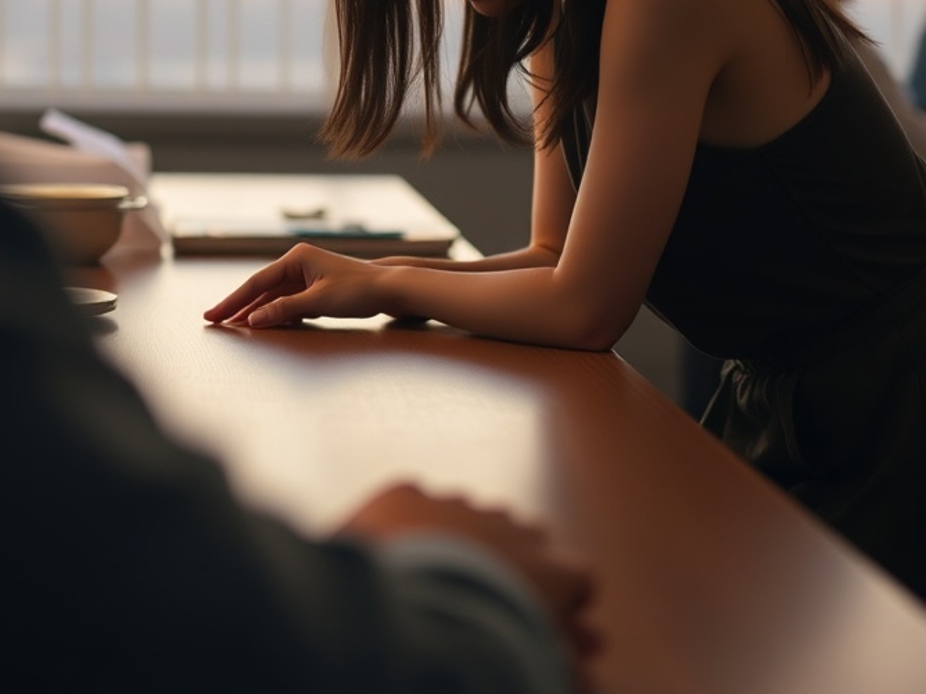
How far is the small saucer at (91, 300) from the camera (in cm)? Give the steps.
Edges: (69, 296), (117, 302)
True size ≈ 4.6 cm
Size in the image = sqrt((117 - 69)^2 + (302 - 296)^2) = 48 px
Focal length ≈ 1590 px
Depth = focal length * true size / size in the image = 1590 * 4.6 / 48 = 152.4 cm
